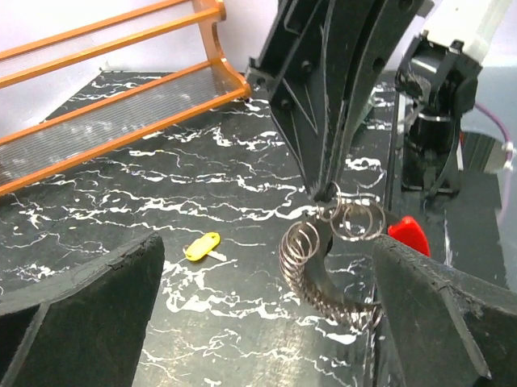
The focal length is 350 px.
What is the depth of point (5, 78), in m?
0.500
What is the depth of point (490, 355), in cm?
6.8
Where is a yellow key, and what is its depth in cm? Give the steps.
Location: (208, 241)
Opposite edges: (186, 258), (218, 234)
Apparent size = √((218 - 186)² + (258 - 234)²) = 40 px
Actual size ≈ 4.8 cm
Depth = focal length × actual size / apparent size = 350 × 4.8 / 40 = 42.0 cm
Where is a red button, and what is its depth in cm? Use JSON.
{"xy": [405, 231], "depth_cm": 21.5}
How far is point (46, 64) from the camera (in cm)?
51.4
